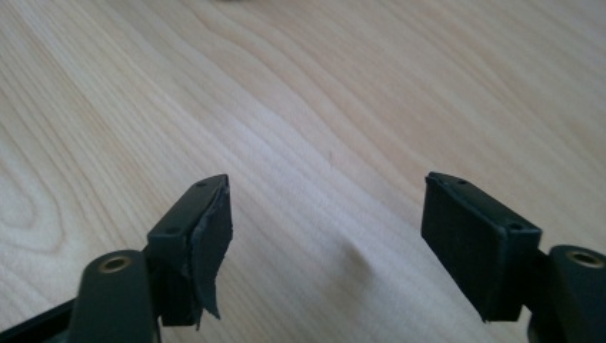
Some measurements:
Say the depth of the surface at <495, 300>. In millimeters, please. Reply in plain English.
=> The range from the camera to the surface at <495, 300> is 68 mm.
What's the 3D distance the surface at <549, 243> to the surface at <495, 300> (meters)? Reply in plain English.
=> A straight line from the surface at <549, 243> to the surface at <495, 300> would be 0.110 m long.
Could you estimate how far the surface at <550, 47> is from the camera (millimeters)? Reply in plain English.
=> The surface at <550, 47> sits 221 mm from the camera.
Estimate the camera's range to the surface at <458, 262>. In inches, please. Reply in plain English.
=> The distance from the camera to the surface at <458, 262> is 3.2 in.
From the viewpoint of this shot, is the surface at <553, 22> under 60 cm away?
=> Yes.
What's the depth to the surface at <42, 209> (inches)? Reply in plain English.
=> From the lens, the surface at <42, 209> is about 4.4 in away.
